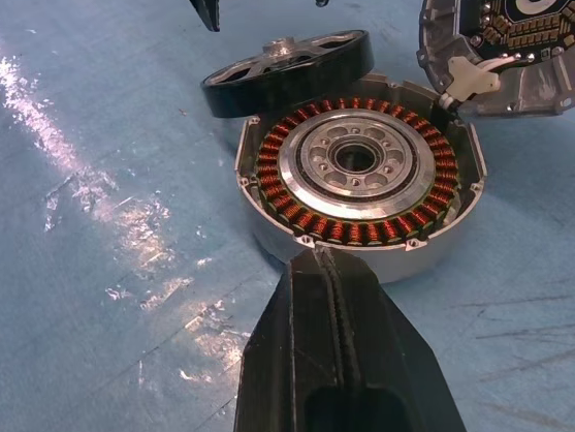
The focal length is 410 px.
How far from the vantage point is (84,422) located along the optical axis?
0.136 m

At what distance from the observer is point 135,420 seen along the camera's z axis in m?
0.136

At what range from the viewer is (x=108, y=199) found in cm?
19.2

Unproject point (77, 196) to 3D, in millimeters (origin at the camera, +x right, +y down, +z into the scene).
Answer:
(-102, -9, 195)

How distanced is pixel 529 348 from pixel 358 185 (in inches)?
3.19

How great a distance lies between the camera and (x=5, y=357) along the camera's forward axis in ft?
0.493

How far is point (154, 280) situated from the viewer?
0.165 m

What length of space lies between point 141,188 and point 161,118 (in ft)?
0.170

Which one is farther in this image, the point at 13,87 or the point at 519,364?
the point at 13,87

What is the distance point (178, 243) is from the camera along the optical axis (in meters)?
0.175

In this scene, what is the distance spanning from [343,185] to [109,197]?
11.3 cm

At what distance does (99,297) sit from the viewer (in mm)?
162

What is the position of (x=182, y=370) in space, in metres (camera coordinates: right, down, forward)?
(-0.037, 0.055, 0.144)

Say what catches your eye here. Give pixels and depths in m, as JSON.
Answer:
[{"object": "motor housing", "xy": [360, 175], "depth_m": 0.155}]

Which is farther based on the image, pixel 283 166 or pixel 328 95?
pixel 328 95

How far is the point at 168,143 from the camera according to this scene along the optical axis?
0.213 metres

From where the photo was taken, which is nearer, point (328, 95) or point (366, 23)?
point (328, 95)

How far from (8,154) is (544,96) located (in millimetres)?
252
